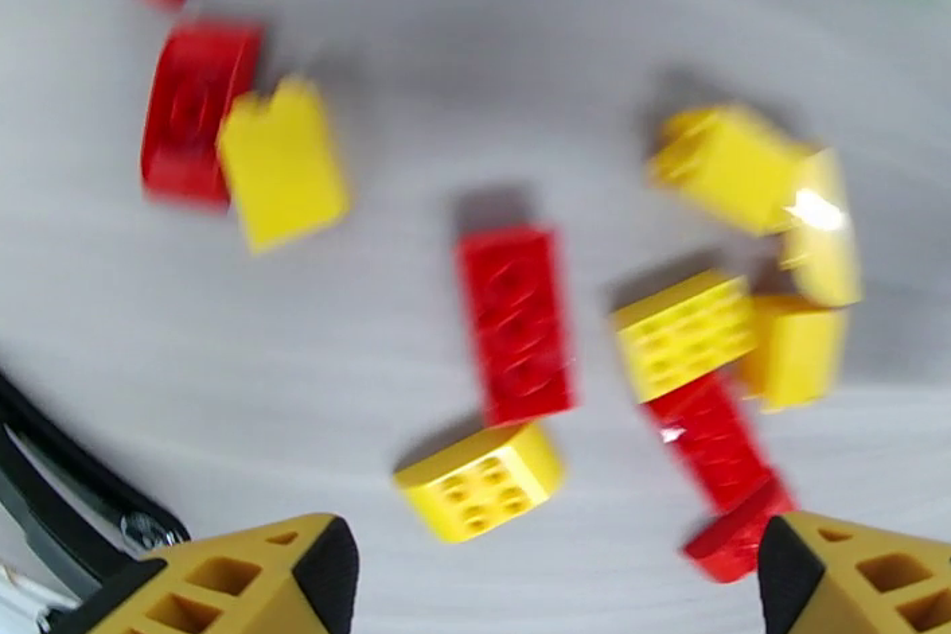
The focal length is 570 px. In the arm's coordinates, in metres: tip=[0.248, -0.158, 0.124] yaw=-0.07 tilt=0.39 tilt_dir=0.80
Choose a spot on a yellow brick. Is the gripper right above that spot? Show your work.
Yellow brick: pixel (482, 482)
Where the gripper would land: (458, 359)
Offset right in the image: about 0.005 m
Offset up in the image: about -0.042 m
Image right, in the arm's axes = (cos(yaw), sin(yaw)) = (cos(-0.07), sin(-0.07)) = (0.998, -0.070)
Image up, in the arm's axes = (-sin(yaw), cos(yaw)) = (0.070, 0.998)
Move = offset right * image right + offset up * image up = 0.005 * (0.998, -0.070) + (-0.042) * (0.070, 0.998) = (0.002, -0.042) m
Goal = tip + move = (0.248, -0.158) + (0.002, -0.042) = (0.250, -0.200) m
Length of the move = sqrt(0.002^2 + (-0.042)^2) = 0.042 m
Lined up (within 0.02 m)? 0.042 >= 0.02, so no
